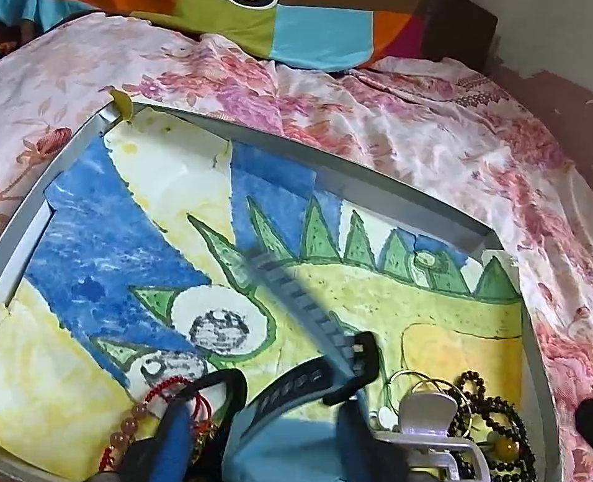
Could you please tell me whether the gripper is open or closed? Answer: Partly closed, around a strap.
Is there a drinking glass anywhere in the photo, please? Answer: No, there is no drinking glass in view.
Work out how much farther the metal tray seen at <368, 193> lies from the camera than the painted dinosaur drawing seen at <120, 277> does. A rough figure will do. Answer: 0.12 m.
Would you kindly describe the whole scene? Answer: A shallow tray with a painted green, spiky-backed creature on its base rests on pink and white floral fabric. Beaded jewellery, a pale hair clip and some bangles lie near its front edge, while a bluish-grey strap with a black end appears blurred near the middle. Behind it is some brightly coloured cloth in teal, orange and green.
